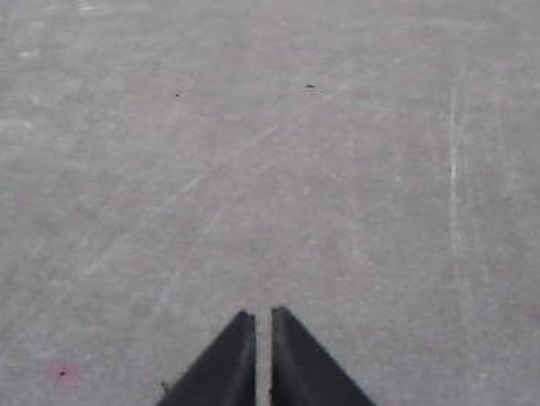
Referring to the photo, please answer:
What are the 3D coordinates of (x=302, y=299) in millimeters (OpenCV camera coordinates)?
(13, 40, 292)

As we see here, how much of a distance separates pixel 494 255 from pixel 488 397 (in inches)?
3.34

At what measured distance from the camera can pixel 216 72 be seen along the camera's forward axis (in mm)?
454

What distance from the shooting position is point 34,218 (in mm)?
318

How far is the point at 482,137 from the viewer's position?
41.5 cm

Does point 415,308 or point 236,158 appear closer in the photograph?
point 415,308

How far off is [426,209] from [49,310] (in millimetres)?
187

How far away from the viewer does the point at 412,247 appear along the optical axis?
12.83 inches

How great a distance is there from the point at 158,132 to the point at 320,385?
306mm

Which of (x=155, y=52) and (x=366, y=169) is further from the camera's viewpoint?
(x=155, y=52)

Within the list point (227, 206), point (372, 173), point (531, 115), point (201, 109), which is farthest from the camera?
point (531, 115)

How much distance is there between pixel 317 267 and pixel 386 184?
0.260ft

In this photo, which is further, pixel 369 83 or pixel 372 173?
pixel 369 83

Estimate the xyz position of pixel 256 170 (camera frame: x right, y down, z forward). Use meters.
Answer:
(-0.007, -0.017, 0.366)

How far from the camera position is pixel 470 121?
0.43 m

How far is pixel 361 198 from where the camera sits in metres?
0.35

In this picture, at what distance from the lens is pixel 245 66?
1.521 feet

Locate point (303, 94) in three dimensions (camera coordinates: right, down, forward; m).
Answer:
(0.022, -0.070, 0.440)

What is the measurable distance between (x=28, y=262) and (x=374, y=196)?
0.557 ft

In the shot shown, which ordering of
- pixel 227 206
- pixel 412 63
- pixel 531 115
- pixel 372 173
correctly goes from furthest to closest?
pixel 412 63 > pixel 531 115 > pixel 372 173 > pixel 227 206

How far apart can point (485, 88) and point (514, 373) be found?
9.85 inches

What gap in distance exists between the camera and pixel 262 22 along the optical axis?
0.53 meters

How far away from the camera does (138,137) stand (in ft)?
1.25
